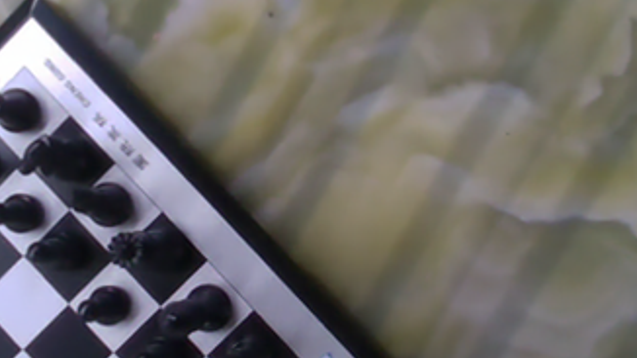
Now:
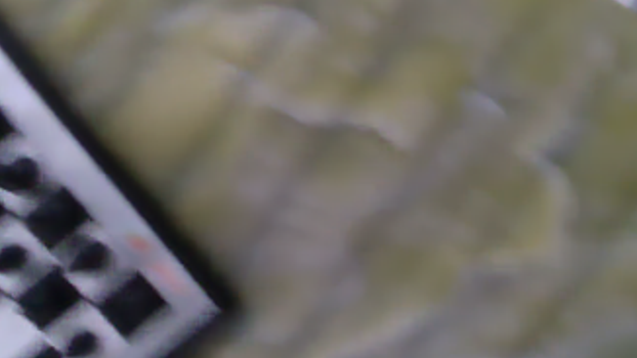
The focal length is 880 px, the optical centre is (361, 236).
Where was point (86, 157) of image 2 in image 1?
[276, 280]
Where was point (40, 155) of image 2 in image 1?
[228, 283]
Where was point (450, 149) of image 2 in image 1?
out of view
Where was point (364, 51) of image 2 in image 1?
[597, 127]
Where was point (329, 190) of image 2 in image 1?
[563, 298]
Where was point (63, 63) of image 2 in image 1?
[240, 170]
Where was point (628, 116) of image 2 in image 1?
out of view
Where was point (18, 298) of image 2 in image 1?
out of view
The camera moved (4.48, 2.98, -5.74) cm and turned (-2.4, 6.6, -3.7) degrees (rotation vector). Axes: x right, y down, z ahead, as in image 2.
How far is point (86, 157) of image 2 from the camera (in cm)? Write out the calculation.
Match in image 1: (276, 280)
Lens distortion: small
Without the rotation = (276, 280) rotated by (2.4, -6.6, 3.7) degrees = (171, 235)
Disparity in x = 171 − 86 = 85 px
Pixels from centre = 171 − 361 = -190 px
Depth = (focal length × move right − pixels from centre × move ahead) ÷ disparity = (880 × 4.48 − (-190) × (-5.74)) ÷ 85 = (3942.4 − 1090.6) ÷ 85 = 2851.8 ÷ 85 = 33.6 cm
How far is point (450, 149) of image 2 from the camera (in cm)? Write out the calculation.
Match in image 1: out of view, so can't triangulate
Depth by eye ≈ 35.3 cm
